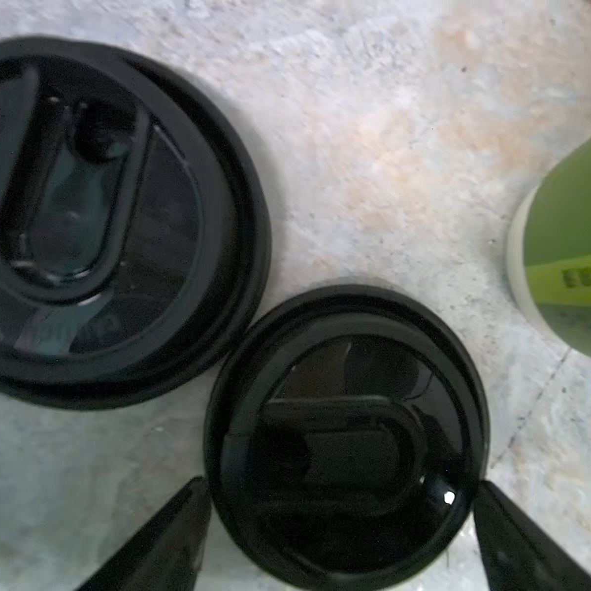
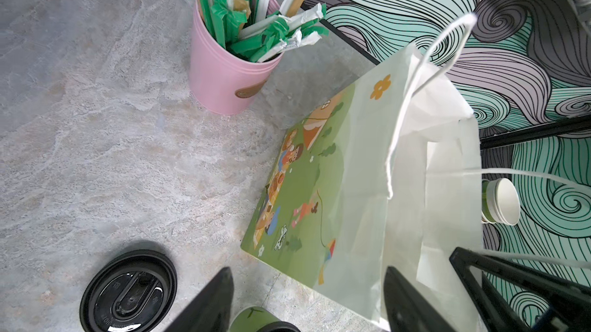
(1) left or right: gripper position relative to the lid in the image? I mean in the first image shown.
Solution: Right.
